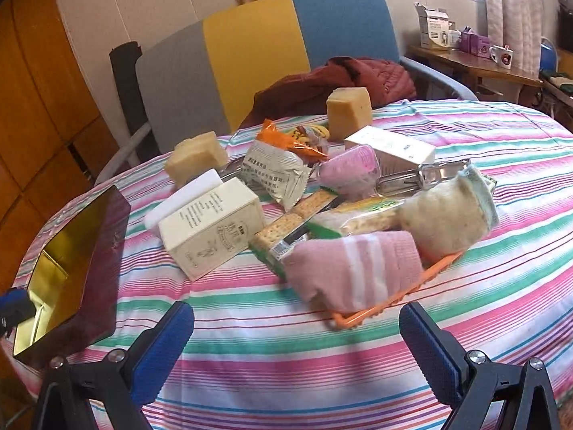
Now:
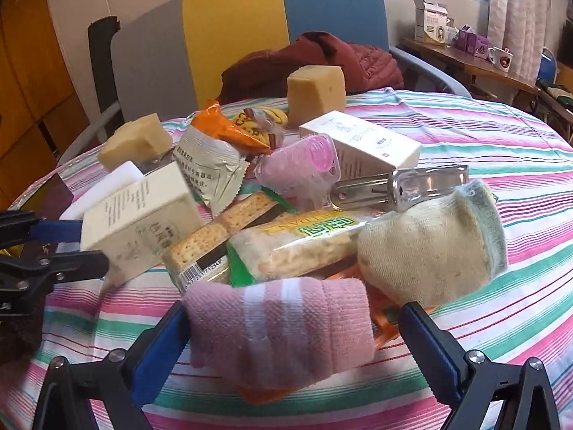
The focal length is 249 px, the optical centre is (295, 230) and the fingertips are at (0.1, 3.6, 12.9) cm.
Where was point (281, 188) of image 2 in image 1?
[337, 186]
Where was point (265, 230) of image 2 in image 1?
[337, 211]
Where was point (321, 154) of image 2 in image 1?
[367, 159]
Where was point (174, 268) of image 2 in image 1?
[265, 246]
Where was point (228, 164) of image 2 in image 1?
[296, 170]
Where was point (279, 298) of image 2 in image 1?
[365, 240]
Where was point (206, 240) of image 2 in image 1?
[287, 225]
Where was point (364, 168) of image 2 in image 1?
[396, 167]
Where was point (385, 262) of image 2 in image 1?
[420, 221]
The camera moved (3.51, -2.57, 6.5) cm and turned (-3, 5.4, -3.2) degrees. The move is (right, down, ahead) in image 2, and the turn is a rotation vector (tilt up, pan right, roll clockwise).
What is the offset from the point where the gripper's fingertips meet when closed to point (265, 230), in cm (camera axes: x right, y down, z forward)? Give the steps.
Match in image 1: (337, 211)
Lens distortion: small
With the camera's turn undone = (337, 211) rotated by (3, -5.4, 3.2) degrees = (315, 200)
Disparity in x = 315 - 265 = 50 px
Pixels from centre = 315 - 295 = 20 px
Depth = (focal length * move right - pixels from centre * move ahead) / disparity = (249 * 3.51 - 20 * 6.5) / 50 = (873.99 - 130) / 50 = 743.99 / 50 = 14.9 cm
Right of the camera = (x - centre x) * depth / focal length = (265 - 295) * 14.9 / 249 = -1.8 cm
Down from the camera = (y - centre y) * depth / focal length = (230 - 230) * 14.9 / 249 = 0.0 cm
Offset = (right, down, depth) - fingertips = (-1.8, 0.0, 14.9) - (0.1, 3.6, 12.9) = (-1.9, -3.6, 2.0) cm
Would the fingertips close on that exact spot? no
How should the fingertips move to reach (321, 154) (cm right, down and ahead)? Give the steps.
Match in image 1: (367, 159)
Lens distortion: too large to triangulate
Estimated depth: about 17.3 cm
Right of the camera: about 1.9 cm
Down from the camera: about -5.4 cm
Offset = (right, down, depth) - fingertips = (1.9, -5.4, 17.3) - (0.1, 3.6, 12.9) = (1.8, -9.0, 4.4) cm
Would the fingertips close on that exact spot? no
